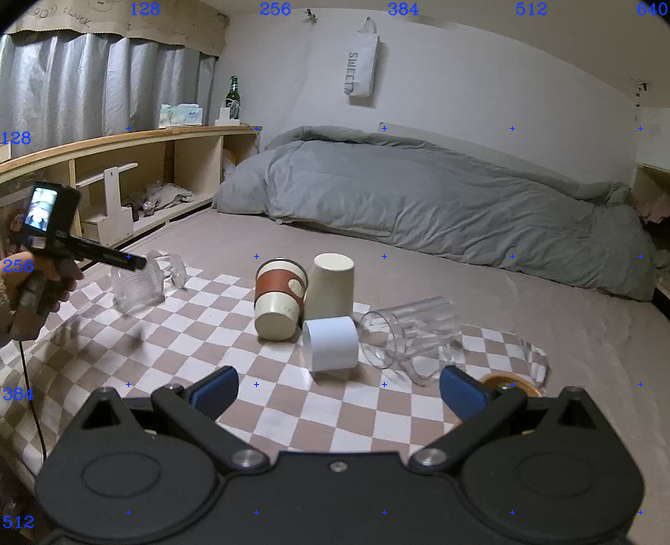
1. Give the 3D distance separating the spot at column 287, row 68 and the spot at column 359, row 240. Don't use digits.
nine hundred thirty-one millimetres
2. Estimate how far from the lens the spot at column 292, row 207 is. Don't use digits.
one thousand twenty-four millimetres
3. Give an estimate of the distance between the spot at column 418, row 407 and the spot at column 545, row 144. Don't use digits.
one thousand four hundred nine millimetres
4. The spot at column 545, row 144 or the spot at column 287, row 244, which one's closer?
the spot at column 287, row 244
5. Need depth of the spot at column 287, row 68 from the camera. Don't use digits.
one thousand one hundred sixty-eight millimetres
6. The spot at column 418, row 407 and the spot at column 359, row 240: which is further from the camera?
the spot at column 359, row 240
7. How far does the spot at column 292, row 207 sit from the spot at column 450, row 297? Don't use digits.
five hundred ninety-five millimetres
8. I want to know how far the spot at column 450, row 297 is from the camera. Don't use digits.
seven hundred sixty-three millimetres
